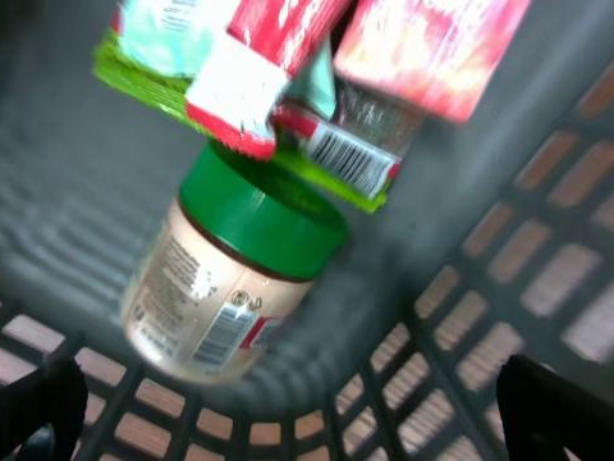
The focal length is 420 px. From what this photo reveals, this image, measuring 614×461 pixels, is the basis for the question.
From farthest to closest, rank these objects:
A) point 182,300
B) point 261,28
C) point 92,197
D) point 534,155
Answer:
point 92,197
point 534,155
point 182,300
point 261,28

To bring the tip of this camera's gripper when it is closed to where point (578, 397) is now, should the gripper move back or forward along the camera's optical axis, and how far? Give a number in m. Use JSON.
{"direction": "back", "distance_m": 0.022}

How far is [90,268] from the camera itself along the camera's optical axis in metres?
0.215

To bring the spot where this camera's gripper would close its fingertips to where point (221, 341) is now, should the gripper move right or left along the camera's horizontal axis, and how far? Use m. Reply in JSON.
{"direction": "left", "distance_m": 0.028}

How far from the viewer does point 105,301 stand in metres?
0.221

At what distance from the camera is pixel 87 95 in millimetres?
188

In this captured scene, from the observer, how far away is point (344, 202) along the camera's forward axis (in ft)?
0.672

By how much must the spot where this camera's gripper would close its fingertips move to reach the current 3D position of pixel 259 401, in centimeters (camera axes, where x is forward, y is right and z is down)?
(14.1, -2.4, 6.4)

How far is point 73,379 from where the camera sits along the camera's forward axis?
89 millimetres

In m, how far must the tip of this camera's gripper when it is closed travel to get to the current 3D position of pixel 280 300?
0.061

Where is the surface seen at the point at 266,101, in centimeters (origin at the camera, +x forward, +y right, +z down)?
(12.9, -1.3, -4.0)

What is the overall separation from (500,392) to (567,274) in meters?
0.064

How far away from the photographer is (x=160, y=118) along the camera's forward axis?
0.628 feet

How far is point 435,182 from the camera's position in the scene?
0.201 meters

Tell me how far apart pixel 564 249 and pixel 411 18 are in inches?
3.68

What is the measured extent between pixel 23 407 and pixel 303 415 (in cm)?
17.9

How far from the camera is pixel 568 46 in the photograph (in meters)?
0.177

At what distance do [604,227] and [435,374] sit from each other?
81 millimetres

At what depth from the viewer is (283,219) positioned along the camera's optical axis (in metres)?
0.141

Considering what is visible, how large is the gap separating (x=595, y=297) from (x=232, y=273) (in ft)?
0.376

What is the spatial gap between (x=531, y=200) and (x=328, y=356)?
12.8 cm

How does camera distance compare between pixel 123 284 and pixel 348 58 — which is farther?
pixel 123 284

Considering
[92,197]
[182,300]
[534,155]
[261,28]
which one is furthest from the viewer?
[92,197]

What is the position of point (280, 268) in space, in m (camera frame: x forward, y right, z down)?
(0.148, -0.009, 0.013)

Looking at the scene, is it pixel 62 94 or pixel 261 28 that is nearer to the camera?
pixel 261 28

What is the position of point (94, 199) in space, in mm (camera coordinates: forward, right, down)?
(204, -107, -16)

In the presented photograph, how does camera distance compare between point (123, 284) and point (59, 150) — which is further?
point (123, 284)
